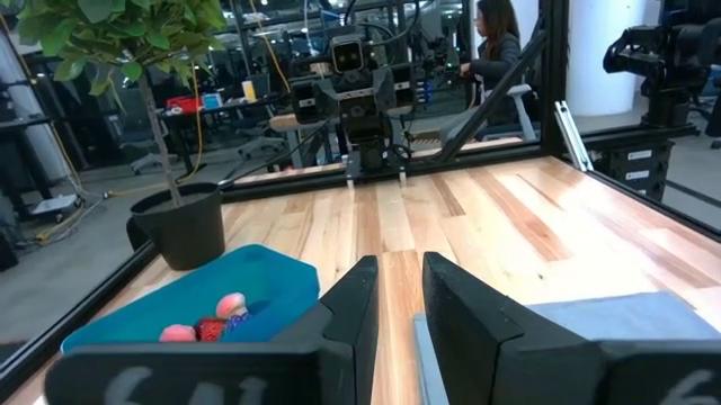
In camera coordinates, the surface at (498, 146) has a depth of 822 mm.
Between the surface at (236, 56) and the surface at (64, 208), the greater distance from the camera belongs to the surface at (236, 56).
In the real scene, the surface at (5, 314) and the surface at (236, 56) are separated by 3363 mm, point to point.
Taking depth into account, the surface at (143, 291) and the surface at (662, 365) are 567 mm apart.
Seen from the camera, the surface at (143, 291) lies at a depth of 488 mm.
